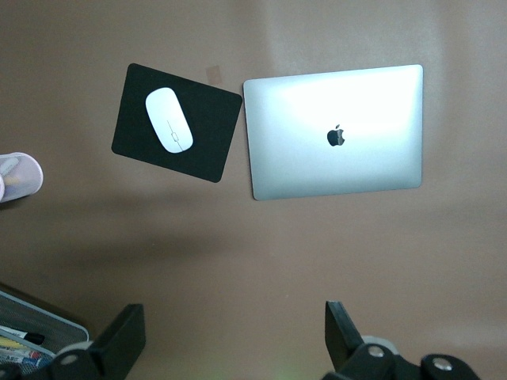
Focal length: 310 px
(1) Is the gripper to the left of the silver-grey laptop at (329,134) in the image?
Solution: Yes
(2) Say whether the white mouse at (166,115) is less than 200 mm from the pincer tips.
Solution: No
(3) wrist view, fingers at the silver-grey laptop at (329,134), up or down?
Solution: up
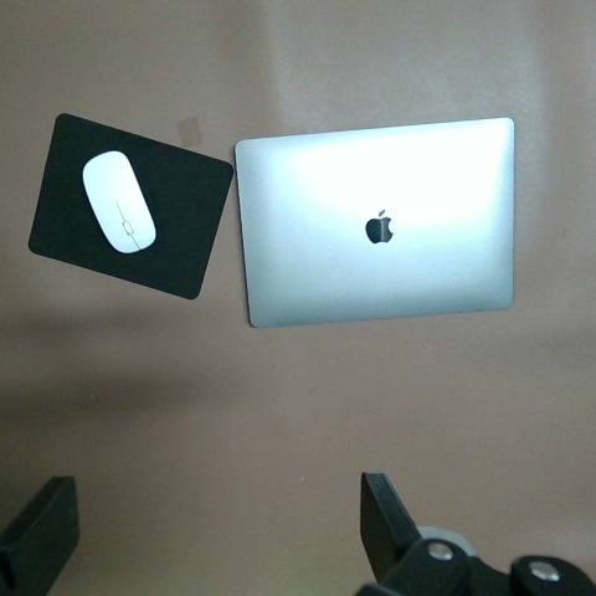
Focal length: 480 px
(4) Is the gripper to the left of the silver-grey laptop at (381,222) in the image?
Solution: Yes
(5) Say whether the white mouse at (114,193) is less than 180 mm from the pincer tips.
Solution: No
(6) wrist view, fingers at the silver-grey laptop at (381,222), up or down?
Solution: up
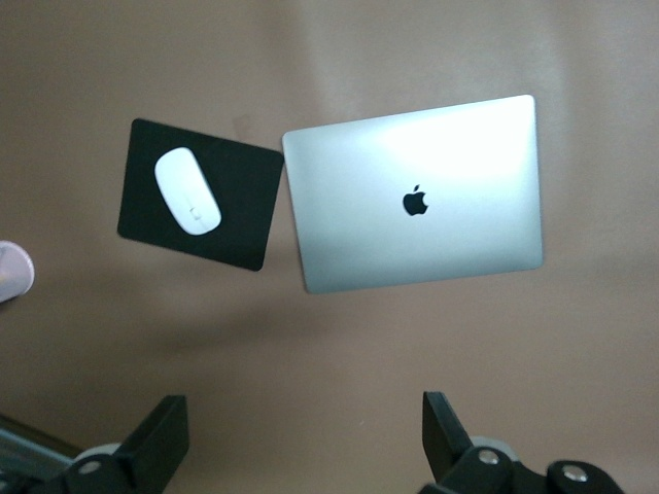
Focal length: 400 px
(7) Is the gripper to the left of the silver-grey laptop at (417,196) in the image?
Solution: Yes
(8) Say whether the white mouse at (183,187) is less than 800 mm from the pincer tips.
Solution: Yes
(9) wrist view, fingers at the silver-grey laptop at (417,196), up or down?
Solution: up
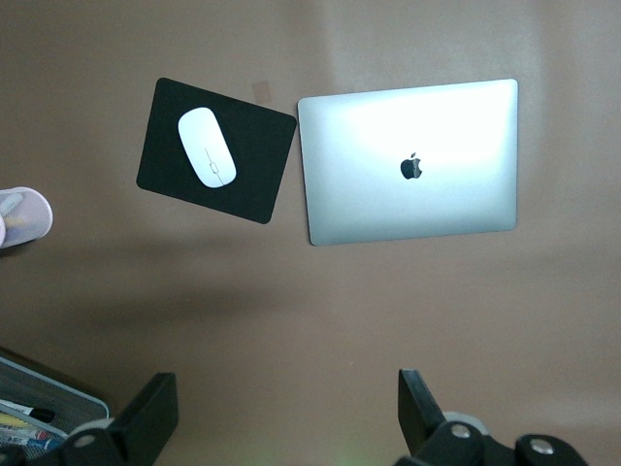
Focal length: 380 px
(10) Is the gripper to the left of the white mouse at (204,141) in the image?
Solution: No
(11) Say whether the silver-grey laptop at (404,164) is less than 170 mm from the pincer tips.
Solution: No
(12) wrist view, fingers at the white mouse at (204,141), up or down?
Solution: up
